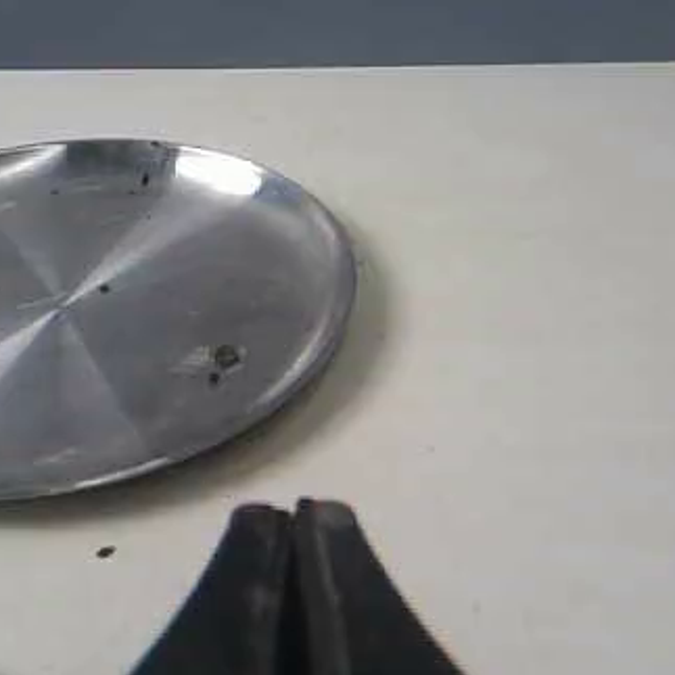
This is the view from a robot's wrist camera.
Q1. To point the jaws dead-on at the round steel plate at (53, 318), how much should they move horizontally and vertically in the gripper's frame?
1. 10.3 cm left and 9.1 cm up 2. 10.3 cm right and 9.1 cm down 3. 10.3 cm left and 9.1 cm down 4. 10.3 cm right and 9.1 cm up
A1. 3. 10.3 cm left and 9.1 cm down

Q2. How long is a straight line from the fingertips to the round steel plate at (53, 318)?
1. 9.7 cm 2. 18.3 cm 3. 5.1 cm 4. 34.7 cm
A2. 4. 34.7 cm

